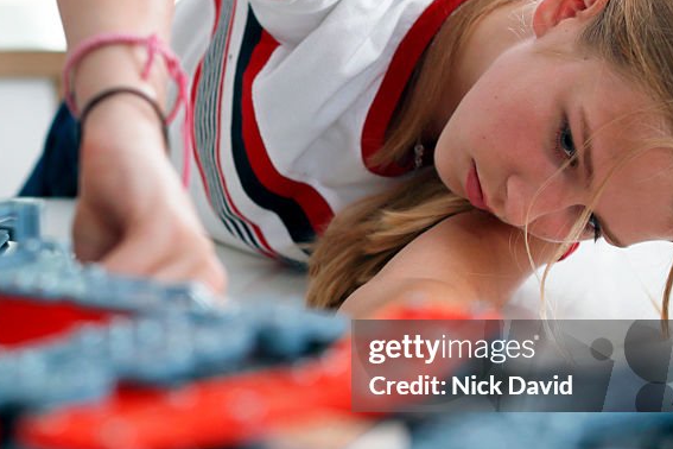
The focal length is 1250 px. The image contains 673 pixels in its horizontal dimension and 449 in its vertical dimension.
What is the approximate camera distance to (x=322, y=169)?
1.00 meters

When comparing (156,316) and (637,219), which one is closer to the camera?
(156,316)

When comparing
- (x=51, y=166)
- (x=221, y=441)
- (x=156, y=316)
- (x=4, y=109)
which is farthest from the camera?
(x=4, y=109)

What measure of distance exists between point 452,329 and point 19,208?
0.23 metres

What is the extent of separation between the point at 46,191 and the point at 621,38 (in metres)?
0.64

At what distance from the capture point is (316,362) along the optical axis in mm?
367

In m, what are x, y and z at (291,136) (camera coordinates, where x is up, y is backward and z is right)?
(0.07, -0.98, -0.04)

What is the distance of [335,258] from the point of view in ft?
2.87

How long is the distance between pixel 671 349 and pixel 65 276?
362 mm

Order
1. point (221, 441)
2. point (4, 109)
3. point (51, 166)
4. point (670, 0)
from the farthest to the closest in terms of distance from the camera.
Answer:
point (4, 109)
point (51, 166)
point (670, 0)
point (221, 441)

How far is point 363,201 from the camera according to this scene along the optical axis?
97 cm

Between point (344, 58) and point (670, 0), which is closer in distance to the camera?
point (670, 0)

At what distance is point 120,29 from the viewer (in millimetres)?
597

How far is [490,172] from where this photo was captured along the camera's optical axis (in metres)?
0.83

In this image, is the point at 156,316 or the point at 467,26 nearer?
the point at 156,316

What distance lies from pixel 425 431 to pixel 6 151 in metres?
1.48

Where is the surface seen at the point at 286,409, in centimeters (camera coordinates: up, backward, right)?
(-5, -31, -1)

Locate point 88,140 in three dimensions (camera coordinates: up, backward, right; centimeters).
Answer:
(4, -53, -11)

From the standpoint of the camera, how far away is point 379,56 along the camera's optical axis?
0.97 meters

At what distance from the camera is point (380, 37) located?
0.97 m

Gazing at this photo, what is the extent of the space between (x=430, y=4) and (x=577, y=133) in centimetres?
24

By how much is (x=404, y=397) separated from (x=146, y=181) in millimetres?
170

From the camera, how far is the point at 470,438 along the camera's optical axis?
0.31 metres
